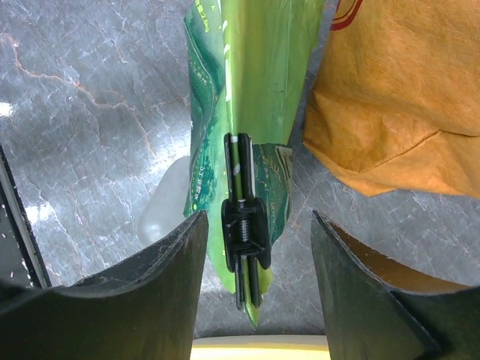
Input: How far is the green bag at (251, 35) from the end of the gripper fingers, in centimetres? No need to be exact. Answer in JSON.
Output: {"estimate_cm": 11}
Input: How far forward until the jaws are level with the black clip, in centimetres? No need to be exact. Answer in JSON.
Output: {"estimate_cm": 1}
